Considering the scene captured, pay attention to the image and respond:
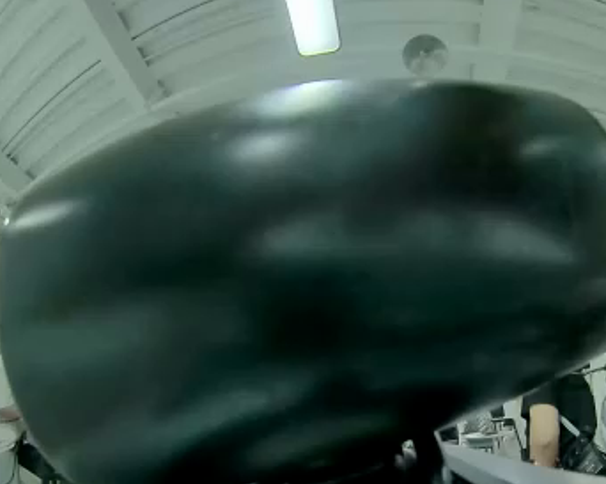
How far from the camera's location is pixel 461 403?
5.4cm

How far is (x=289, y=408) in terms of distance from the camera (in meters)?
0.05

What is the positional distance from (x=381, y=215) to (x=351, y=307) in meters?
0.02

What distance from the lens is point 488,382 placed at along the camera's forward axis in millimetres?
53

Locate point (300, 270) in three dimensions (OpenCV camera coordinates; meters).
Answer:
(-0.001, 0.005, 0.053)

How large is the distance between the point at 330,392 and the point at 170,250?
1.80 inches

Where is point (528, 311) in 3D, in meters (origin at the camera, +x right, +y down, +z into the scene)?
(0.057, 0.014, 0.052)

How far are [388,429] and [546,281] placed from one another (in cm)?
5.7

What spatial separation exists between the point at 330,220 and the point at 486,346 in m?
0.05

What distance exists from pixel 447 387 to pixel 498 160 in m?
0.06

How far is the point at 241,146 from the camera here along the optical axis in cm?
5.8

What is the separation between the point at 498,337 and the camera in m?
0.05

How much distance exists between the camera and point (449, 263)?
2.06 inches

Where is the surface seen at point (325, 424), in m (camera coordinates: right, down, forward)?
(0.004, 0.043, 0.053)

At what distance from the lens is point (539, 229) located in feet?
0.17

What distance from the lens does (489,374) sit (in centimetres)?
5.3

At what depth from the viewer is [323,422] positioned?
0.175 feet
